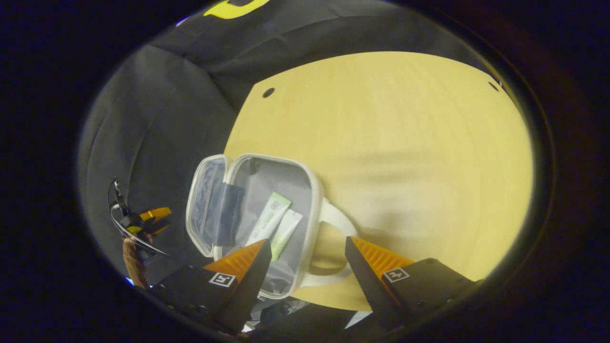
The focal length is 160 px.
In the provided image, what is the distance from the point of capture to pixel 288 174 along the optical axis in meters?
0.286

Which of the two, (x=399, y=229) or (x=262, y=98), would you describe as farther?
(x=262, y=98)

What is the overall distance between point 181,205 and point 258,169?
0.722 meters

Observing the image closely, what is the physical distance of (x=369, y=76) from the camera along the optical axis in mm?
288

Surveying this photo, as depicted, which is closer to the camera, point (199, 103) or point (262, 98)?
point (262, 98)

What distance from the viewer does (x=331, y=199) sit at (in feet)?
0.822

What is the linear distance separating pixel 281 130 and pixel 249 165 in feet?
0.432

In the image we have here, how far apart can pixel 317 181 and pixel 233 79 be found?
95.9cm

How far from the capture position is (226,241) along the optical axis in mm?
269

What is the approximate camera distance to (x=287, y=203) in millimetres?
272

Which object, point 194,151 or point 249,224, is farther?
point 194,151

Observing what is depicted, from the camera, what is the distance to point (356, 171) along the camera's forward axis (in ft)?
0.807

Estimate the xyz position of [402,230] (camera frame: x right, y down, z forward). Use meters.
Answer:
(0.144, 0.092, 0.180)

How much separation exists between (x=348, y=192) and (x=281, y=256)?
180 millimetres

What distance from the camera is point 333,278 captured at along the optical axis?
172 millimetres

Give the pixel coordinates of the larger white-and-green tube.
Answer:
[268, 220]

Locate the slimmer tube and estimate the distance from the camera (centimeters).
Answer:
[286,228], 25.6 centimeters

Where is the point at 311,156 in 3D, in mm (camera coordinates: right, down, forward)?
(12, -41, 297)

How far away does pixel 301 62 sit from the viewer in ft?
1.683

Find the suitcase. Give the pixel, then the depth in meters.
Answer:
[312,209], 0.186 meters
